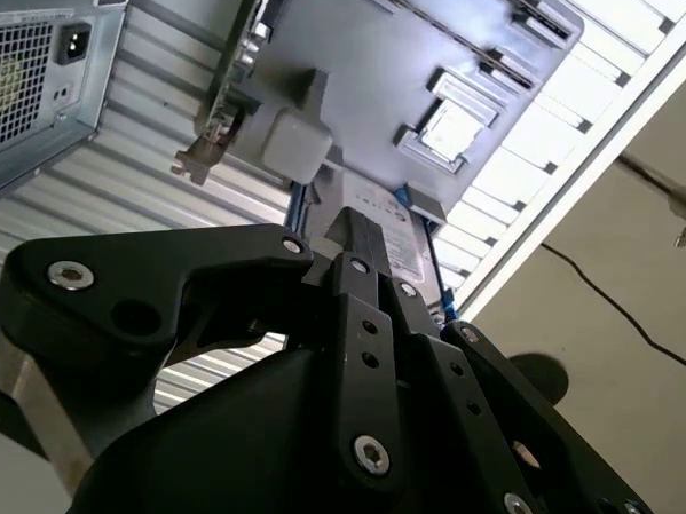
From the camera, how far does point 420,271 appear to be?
0.956 feet

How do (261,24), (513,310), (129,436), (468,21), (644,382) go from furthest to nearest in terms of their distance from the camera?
(644,382) → (513,310) → (468,21) → (261,24) → (129,436)

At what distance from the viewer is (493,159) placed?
0.366m

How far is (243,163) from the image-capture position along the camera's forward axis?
0.367 meters

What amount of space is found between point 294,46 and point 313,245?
23.4 centimetres

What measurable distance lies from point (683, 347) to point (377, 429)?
1.943 metres

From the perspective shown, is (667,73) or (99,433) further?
(667,73)

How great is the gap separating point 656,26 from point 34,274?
40.1 cm

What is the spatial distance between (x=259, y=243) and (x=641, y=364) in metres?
1.909

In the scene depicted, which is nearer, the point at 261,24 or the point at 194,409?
the point at 194,409

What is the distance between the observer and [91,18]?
0.948 ft

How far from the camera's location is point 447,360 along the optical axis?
9.4 cm

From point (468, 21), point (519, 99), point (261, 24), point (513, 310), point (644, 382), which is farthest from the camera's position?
point (644, 382)

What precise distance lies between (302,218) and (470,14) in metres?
0.184

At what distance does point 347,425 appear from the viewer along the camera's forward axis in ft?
0.214

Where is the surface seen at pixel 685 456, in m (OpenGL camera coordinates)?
(1.442, -0.840, -1.926)

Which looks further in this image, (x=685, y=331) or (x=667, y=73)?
(x=685, y=331)

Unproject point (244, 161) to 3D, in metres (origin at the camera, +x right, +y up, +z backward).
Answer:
(-0.079, 0.077, -0.363)

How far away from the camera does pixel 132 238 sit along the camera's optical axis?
0.083 meters

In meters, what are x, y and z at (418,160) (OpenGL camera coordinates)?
(0.059, 0.075, -0.351)

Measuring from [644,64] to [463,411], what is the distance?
361 mm

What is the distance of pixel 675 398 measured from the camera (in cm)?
172.7

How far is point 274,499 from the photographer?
5.8 centimetres
